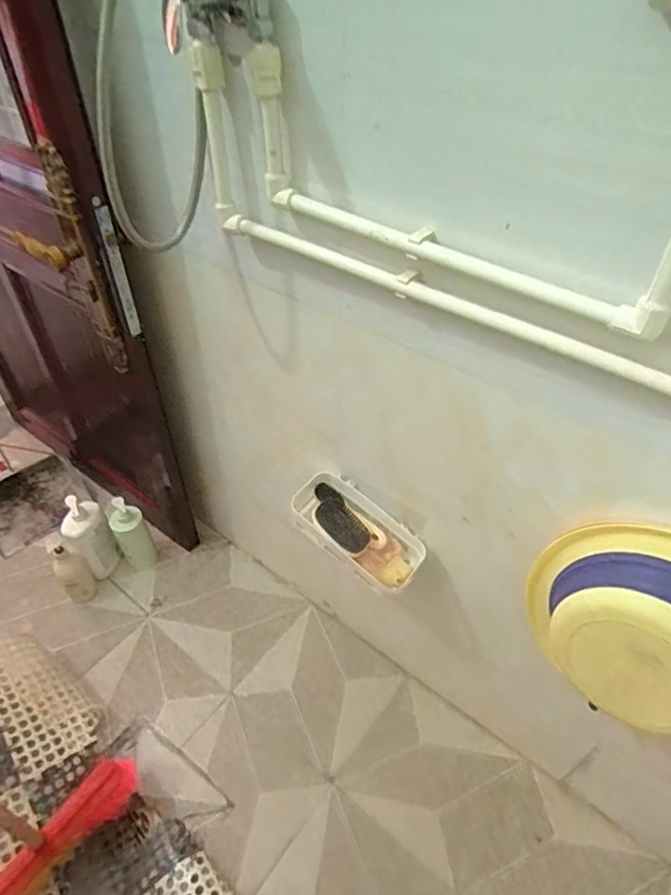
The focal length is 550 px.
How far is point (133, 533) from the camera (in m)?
1.391
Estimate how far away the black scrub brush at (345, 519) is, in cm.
102.2
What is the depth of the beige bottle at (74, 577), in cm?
137.9
